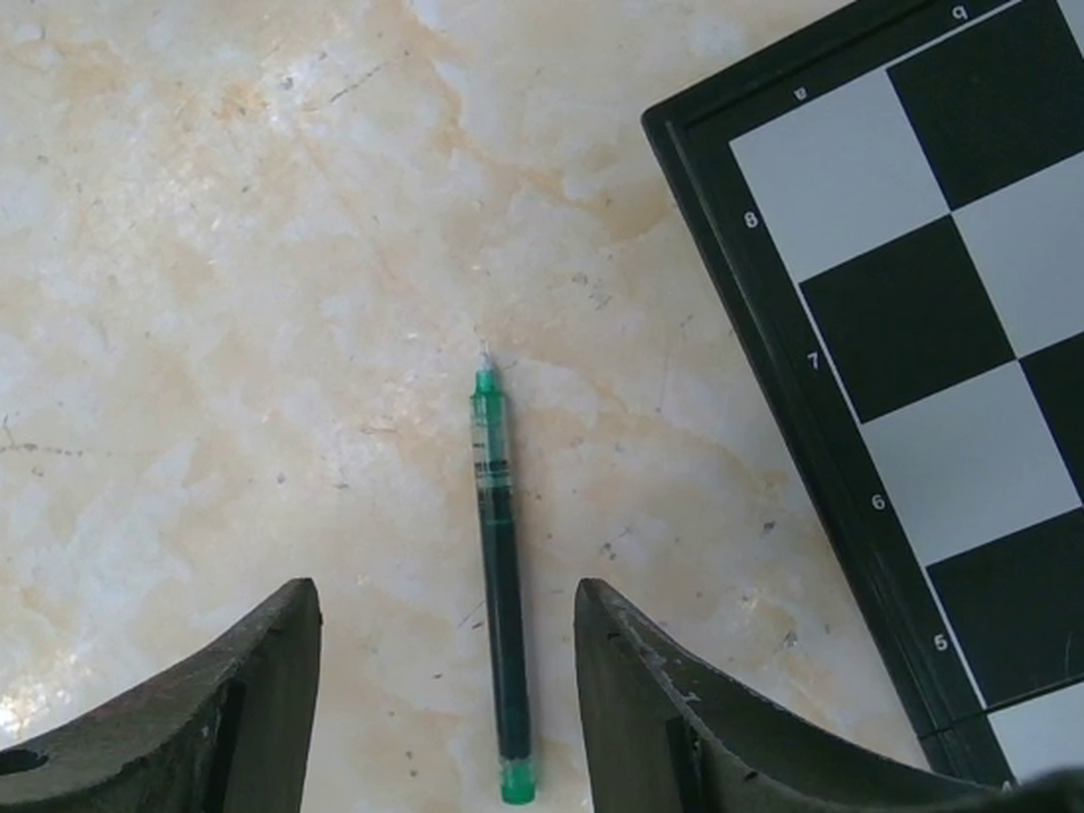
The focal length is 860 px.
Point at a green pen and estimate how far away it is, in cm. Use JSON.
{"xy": [496, 508], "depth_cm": 22.5}
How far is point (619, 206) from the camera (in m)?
0.219
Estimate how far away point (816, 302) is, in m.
0.193
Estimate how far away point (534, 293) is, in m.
0.225
